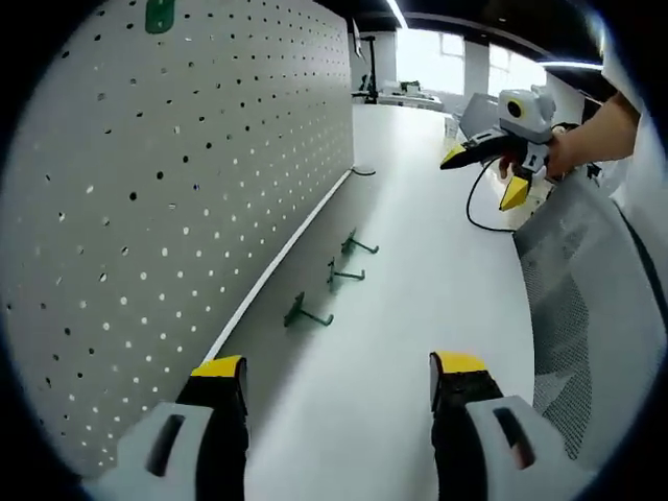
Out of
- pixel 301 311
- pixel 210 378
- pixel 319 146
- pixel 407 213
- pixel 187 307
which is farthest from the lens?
pixel 407 213

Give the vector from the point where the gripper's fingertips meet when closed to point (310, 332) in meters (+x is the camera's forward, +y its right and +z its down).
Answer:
(0.097, -0.025, 0.031)

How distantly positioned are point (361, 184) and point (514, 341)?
15.56 inches

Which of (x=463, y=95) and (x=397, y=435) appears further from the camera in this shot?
(x=463, y=95)

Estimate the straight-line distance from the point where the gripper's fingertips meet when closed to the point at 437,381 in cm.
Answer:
6.7

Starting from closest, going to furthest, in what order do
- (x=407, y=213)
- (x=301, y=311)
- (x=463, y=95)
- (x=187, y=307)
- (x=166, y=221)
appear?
1. (x=166, y=221)
2. (x=187, y=307)
3. (x=301, y=311)
4. (x=407, y=213)
5. (x=463, y=95)

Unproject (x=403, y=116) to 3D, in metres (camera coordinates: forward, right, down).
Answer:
(1.102, 0.402, -0.838)

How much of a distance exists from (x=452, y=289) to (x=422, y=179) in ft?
1.010

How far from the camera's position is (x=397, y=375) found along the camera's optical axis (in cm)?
18.1

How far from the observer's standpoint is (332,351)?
20.5cm

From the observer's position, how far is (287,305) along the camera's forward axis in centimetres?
24.7

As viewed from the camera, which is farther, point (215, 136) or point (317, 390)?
point (317, 390)

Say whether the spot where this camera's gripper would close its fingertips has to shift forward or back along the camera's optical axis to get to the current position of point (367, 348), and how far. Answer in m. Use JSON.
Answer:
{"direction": "forward", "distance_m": 0.081}

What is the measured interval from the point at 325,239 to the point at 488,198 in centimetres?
37.7

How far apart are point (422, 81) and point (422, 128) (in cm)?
450.8

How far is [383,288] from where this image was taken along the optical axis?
0.256 metres

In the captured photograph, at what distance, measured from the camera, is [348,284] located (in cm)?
26.4

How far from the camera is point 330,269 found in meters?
0.277

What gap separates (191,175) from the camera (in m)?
0.140

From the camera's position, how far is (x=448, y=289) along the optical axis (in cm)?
24.6

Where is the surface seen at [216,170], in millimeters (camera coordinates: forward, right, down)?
(164, -106, -74)

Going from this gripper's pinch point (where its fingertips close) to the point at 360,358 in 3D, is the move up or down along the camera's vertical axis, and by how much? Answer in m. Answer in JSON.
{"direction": "down", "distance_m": 0.050}

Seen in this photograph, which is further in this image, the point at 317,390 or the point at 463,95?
the point at 463,95

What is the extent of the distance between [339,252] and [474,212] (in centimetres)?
27.6

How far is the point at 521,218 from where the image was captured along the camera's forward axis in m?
0.339

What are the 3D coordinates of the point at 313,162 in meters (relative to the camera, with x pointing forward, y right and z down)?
(0.323, -0.036, -0.145)

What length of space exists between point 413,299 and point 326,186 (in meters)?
0.254
